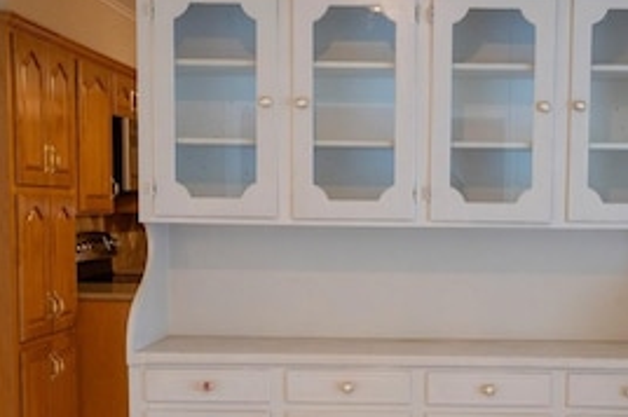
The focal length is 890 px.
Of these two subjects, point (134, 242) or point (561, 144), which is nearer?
point (561, 144)

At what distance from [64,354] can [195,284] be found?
1509mm

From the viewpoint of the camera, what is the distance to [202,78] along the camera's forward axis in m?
3.07

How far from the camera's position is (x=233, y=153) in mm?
3046

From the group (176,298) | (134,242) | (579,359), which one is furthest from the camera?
(134,242)

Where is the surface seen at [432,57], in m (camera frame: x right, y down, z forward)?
(0.39, -0.49, 2.95)

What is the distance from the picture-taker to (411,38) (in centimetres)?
296

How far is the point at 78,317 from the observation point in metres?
4.73

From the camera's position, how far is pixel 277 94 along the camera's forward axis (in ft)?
9.86

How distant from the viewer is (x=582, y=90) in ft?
9.47

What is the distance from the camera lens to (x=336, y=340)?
3188 millimetres

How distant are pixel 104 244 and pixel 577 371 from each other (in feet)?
11.4

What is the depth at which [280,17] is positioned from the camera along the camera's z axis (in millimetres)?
3005

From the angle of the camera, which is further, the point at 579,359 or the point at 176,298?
the point at 176,298

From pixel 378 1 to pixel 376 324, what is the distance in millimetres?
1134

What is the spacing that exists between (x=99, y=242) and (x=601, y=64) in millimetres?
3470

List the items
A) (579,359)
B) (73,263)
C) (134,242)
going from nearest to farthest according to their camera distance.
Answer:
(579,359) → (73,263) → (134,242)

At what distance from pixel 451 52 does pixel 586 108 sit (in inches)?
19.0

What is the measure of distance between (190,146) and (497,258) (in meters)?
1.15

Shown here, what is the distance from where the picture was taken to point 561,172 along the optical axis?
289 cm

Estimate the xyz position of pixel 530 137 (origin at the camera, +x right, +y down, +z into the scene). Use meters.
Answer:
(0.72, -0.24, 2.92)

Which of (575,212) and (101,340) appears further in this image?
(101,340)

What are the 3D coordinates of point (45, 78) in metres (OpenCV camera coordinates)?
(-1.22, -0.58, 4.40)
